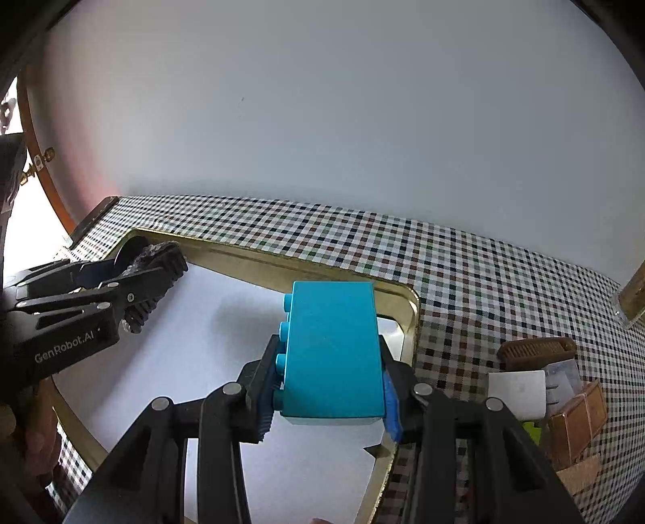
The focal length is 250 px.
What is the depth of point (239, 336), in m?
0.19
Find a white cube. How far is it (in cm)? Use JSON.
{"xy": [517, 393], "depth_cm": 14.3}
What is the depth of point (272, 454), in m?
0.13
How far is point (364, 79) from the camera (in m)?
0.17
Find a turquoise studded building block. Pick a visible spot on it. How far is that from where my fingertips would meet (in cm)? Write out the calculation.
Where the fingertips would meet: at (327, 342), depth ≈ 12.9 cm
Turquoise studded building block: at (332, 350), depth ≈ 9.7 cm
Forward = object depth - fingertip depth = 9.7 - 12.9 = -3.2 cm
Right of the fingertips ≈ 0.2 cm
Down from the fingertips ≈ -0.6 cm
Straight-line distance = √(forward² + right² + down²) = √((-3.2)² + 0.2² + (-0.6)²) = 3.3 cm
